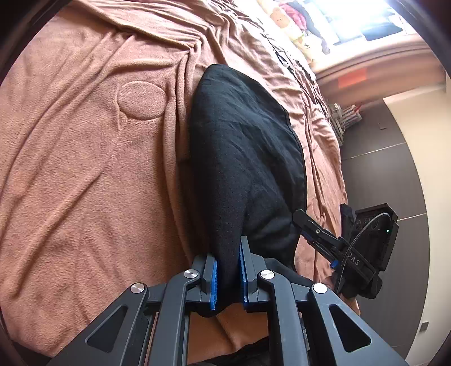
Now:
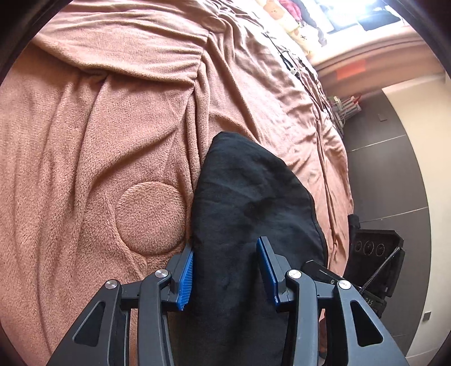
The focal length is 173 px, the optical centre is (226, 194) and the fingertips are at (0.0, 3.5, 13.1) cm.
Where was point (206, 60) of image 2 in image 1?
[203, 39]
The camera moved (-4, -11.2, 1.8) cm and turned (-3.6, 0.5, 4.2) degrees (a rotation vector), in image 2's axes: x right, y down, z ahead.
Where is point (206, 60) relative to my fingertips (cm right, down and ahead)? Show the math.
Same point in image 1: (203, 39)
Lens distortion: too large to triangulate
Depth by eye ≈ 18.6 cm
Right of the camera ≈ -2.9 cm
Down from the camera ≈ -18.8 cm
Offset = (right, down, depth) − fingertips = (-2.9, -18.8, 18.6) − (0.0, 3.5, 13.1) = (-2.9, -22.3, 5.5) cm
Is that point where the fingertips would close? no
